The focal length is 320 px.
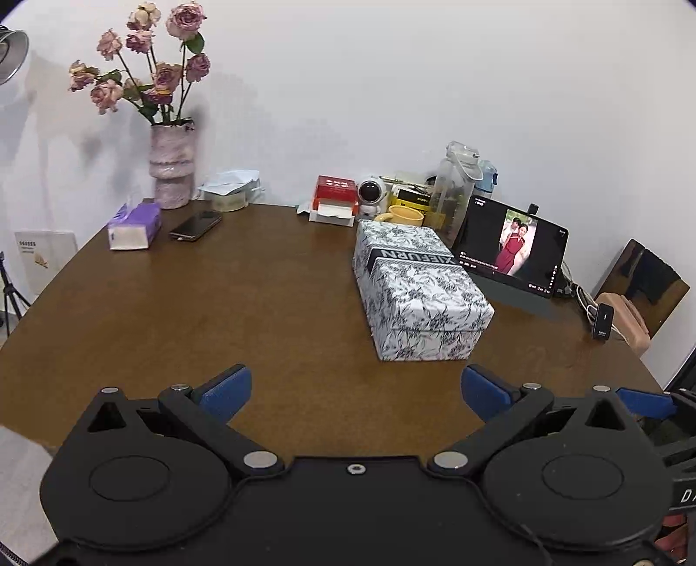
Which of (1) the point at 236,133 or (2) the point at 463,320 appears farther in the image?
(1) the point at 236,133

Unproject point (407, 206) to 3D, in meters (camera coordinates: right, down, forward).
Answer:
(0.134, -0.214, 0.839)

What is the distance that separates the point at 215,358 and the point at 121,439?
0.381m

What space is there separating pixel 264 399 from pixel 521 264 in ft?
2.147

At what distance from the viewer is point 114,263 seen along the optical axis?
1.723ft

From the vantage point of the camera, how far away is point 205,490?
47mm

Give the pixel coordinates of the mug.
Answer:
(402, 215)

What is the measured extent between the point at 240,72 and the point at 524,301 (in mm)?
934

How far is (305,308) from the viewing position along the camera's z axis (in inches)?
20.75

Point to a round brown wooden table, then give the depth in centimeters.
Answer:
(174, 304), 47.1 centimeters

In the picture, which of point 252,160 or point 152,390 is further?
point 252,160

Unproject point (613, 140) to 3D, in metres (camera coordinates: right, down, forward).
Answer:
(0.865, -0.494, 0.759)

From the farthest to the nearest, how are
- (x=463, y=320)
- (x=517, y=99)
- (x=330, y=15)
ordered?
(x=517, y=99)
(x=330, y=15)
(x=463, y=320)

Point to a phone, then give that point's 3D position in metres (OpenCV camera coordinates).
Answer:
[195, 225], at (-0.367, -0.142, 0.675)

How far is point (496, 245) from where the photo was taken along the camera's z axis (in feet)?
2.407

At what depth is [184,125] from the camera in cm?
66.0

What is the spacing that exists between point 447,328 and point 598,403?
0.365 metres

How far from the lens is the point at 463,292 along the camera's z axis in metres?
0.455

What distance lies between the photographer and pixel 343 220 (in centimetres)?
79.9

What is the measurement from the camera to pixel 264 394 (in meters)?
0.379

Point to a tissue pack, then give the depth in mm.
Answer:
(132, 226), 541 mm
